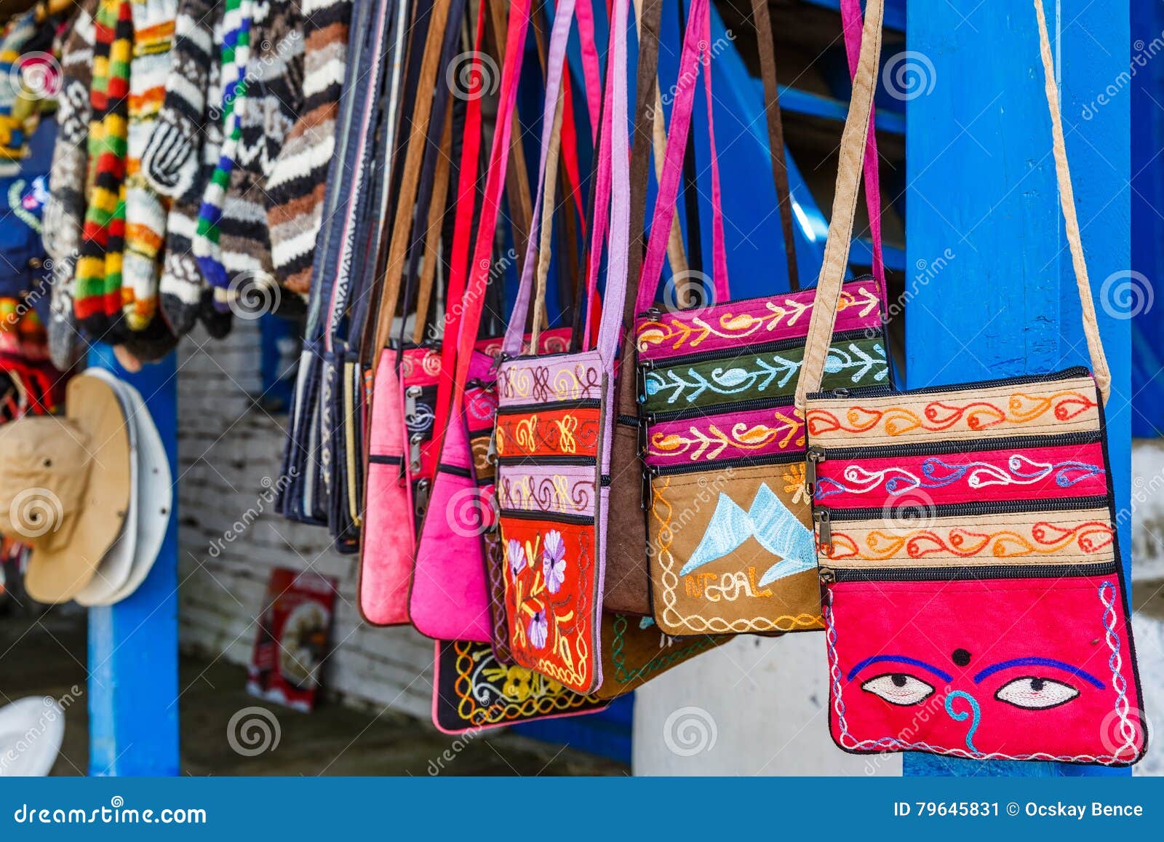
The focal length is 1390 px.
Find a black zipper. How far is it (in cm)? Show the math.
Location: (966, 573)
Edges: (820, 576), (1117, 568)
Span in pixels = √((1117 - 820)² + (576 - 568)²) = 297 px
True span ≈ 19.7 cm
Distance = focal length · true span / span in pixels = 1390 · 19.7 / 297 = 92.2 cm
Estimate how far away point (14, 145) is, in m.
1.805
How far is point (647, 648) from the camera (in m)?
1.103
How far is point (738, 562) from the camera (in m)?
0.992
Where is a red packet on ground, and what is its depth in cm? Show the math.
Location: (292, 638)
Edges: (279, 704), (305, 572)
Span in pixels = √((305 - 279)² + (704 - 572)²) = 135 px
True span ≈ 27.5 cm
Distance = focal length · true span / span in pixels = 1390 · 27.5 / 135 = 283.1 cm
